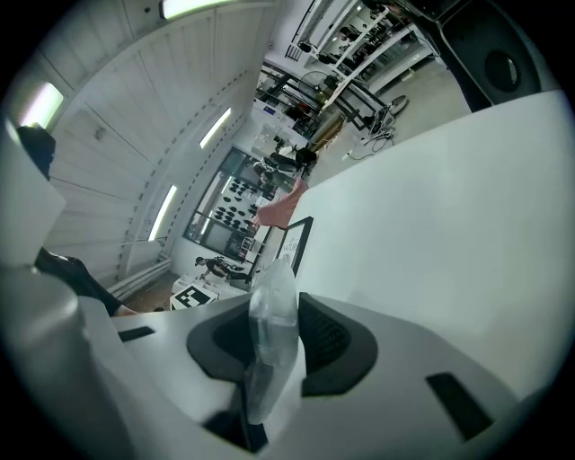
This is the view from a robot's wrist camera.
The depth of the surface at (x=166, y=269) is 129.2 inches.
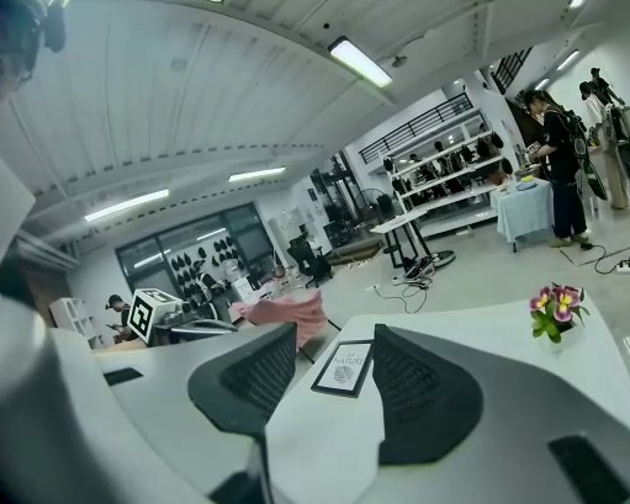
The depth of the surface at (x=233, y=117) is 80.7 inches.
